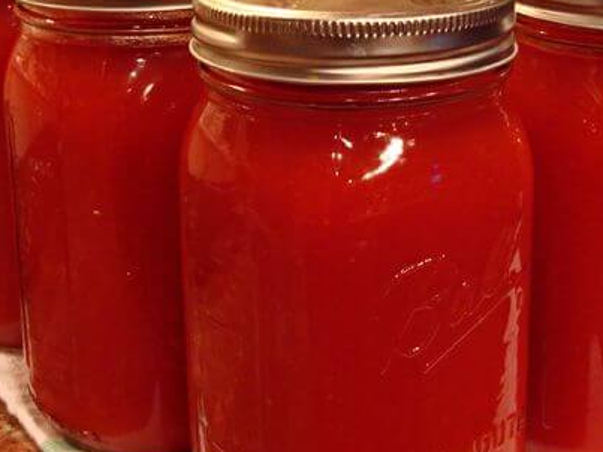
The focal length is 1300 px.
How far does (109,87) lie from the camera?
55 centimetres

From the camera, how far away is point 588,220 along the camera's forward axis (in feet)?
1.74

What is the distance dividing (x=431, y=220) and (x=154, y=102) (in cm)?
15

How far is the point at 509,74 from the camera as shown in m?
0.50

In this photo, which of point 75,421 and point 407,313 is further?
point 75,421

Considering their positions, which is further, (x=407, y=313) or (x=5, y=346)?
(x=5, y=346)

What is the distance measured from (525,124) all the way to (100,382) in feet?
0.73

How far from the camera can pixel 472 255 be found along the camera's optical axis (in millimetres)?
471

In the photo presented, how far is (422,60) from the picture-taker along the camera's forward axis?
438mm

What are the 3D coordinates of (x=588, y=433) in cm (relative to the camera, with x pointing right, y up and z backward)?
(13, -9, -57)

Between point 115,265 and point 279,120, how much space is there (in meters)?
0.15

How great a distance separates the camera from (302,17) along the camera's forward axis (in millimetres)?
433

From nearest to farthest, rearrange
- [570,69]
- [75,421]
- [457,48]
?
[457,48] → [570,69] → [75,421]

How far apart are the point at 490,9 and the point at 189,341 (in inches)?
7.2

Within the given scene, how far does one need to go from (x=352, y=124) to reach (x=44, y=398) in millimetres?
253

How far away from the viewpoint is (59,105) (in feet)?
1.83

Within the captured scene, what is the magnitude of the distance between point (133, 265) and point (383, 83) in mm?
182

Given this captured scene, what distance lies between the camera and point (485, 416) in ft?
1.66

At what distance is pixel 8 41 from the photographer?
0.66 metres

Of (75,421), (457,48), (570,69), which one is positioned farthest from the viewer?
(75,421)

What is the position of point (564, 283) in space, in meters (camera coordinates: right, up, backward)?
(0.11, -0.02, -0.55)

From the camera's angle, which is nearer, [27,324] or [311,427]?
[311,427]

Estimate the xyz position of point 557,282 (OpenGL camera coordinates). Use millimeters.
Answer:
(109, -24, -552)
